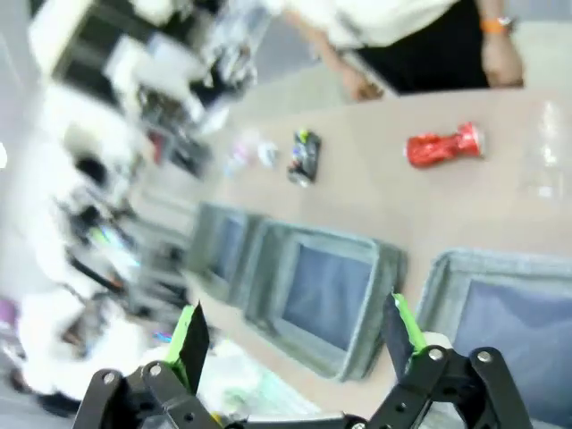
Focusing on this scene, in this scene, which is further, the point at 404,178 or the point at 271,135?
the point at 271,135

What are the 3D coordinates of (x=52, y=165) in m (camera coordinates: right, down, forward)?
(-3.454, -0.833, 3.957)

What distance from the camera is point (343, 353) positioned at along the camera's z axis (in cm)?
50.9

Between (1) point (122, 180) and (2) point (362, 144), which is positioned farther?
(1) point (122, 180)

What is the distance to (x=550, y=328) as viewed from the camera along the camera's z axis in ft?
0.898

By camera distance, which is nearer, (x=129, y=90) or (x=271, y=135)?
(x=271, y=135)

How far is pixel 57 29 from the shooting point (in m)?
3.352

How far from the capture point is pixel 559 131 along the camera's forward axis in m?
0.319

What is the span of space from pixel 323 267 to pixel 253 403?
1.788 feet

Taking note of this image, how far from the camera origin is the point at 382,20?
475 mm

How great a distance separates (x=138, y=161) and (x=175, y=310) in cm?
115.0

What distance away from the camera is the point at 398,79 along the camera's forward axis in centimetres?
66.0

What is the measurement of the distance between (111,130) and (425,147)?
499.2cm

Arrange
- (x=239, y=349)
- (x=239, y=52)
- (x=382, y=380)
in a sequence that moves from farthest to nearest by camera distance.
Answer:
(x=239, y=52), (x=239, y=349), (x=382, y=380)

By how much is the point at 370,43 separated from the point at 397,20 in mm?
112

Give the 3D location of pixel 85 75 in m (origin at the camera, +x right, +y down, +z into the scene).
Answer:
(-3.049, -2.245, 4.002)

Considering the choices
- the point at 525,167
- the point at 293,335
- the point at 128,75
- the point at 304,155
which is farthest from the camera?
the point at 128,75

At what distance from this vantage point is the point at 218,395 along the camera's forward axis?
2.824ft

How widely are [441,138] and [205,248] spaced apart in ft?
2.383

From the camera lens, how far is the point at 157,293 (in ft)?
7.362

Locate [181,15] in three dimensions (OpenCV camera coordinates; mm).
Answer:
(-1578, -3191, 4178)

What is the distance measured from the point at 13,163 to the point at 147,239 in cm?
339.1

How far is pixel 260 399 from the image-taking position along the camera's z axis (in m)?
0.844
